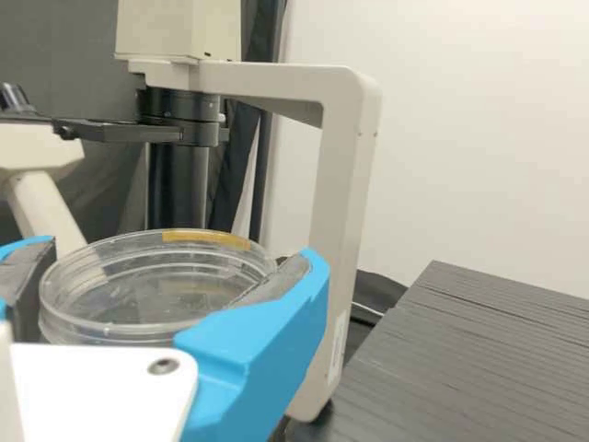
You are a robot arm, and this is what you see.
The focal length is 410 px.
Checking: how far is the point at (x=330, y=184) from my camera right now?
Answer: 243 millimetres
In this picture, how far from the camera is the point at (x=153, y=78)?
Answer: 293 millimetres
Say whether the point at (x=332, y=223) is located less than 500 millimetres from the camera that shot this. (Y/N)
Answer: Y
Which object lies further away from the lens, the point at (x=198, y=150) or the point at (x=318, y=80)?
Answer: the point at (x=198, y=150)
Quick one: the point at (x=183, y=163) nearer the lens than the point at (x=264, y=91)? (Y/N)
Answer: N
I need the actual distance from the point at (x=332, y=223) to the point at (x=330, y=184), not the on-screen one.
Answer: 23 millimetres
